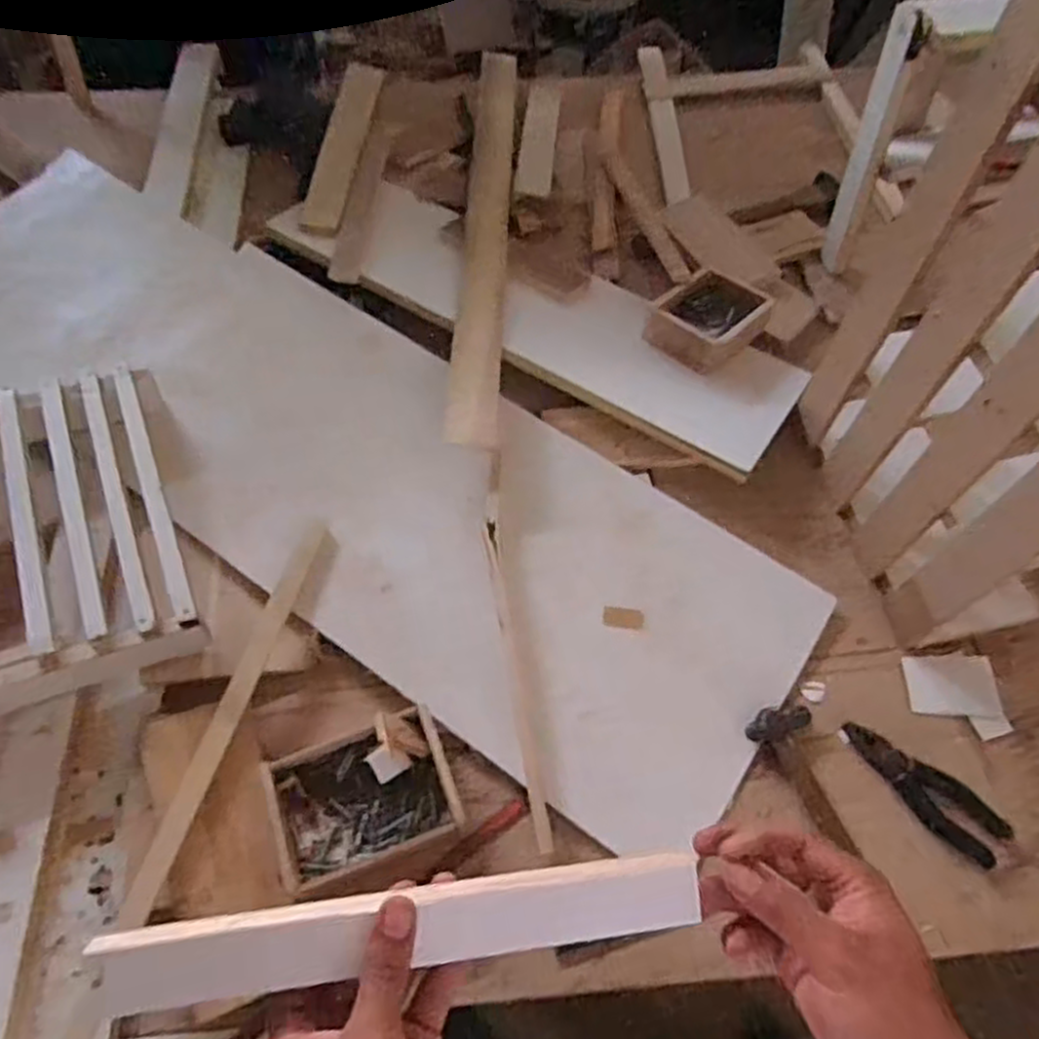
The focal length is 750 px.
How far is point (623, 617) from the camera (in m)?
0.718
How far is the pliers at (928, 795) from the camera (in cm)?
65.3
